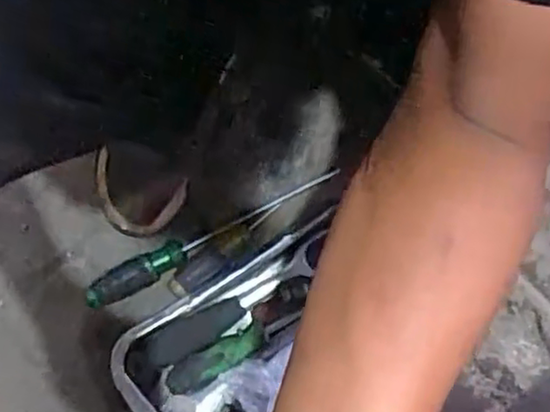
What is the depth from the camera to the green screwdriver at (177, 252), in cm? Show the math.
Opposite edges: (86, 303), (339, 168)
Physical size across the view ≈ 30.1 cm
Apparent size = √((339 - 86)² + (303 - 168)²) = 287 px
Focal length ≈ 670 px
Distance = focal length · physical size / apparent size = 670 · 30.1 / 287 = 70.3 cm
